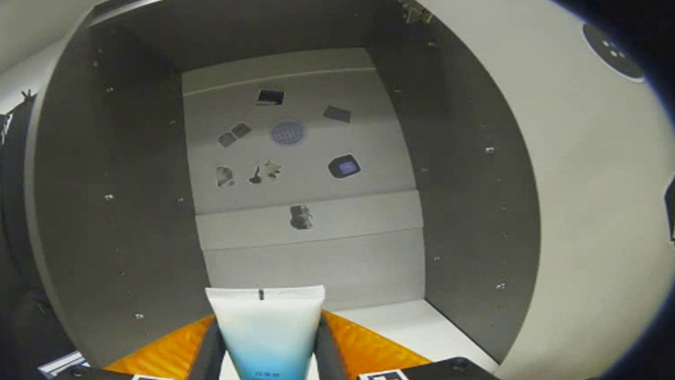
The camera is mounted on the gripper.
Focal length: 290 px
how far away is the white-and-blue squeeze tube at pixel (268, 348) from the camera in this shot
about 4.8 in
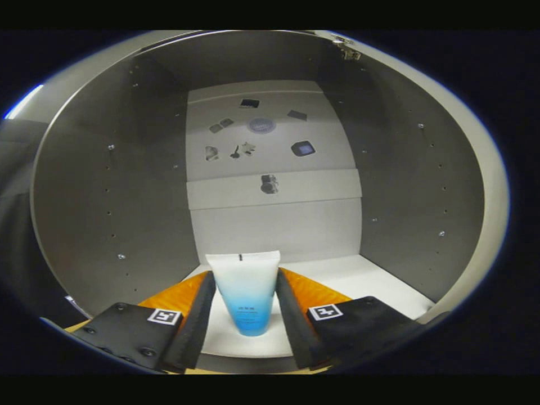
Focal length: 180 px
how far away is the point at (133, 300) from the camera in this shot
about 6.9 in
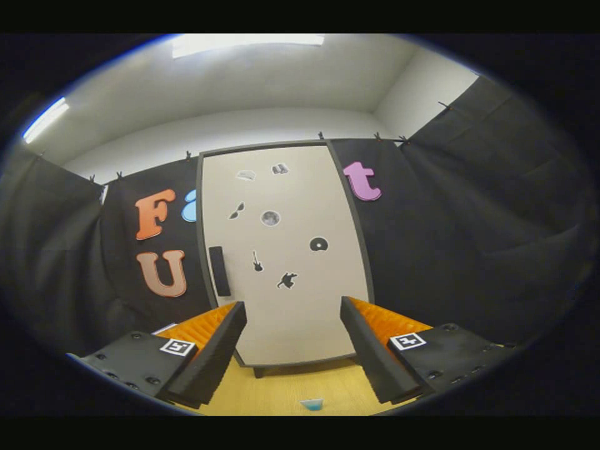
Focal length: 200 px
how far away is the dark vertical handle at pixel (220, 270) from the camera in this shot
about 16.7 in
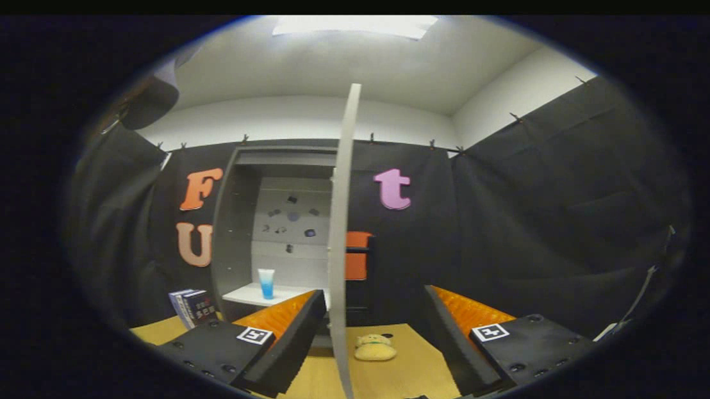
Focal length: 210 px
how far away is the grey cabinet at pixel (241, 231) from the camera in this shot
about 30.7 in
